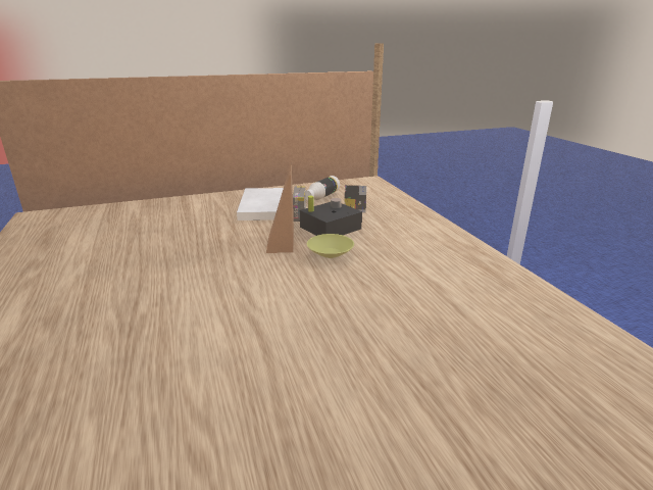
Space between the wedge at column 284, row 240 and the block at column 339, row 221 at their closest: 4 centimeters
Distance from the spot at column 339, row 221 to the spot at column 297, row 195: 16 centimeters
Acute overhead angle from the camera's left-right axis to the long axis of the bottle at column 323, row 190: 56°
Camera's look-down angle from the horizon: 25°
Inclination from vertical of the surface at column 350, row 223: 0°
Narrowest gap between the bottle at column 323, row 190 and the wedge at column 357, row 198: 7 centimeters
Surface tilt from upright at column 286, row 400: 90°
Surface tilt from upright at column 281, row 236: 0°
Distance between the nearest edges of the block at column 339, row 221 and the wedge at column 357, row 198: 5 centimeters
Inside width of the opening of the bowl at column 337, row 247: 10 centimeters
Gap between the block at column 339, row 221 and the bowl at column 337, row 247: 2 centimeters
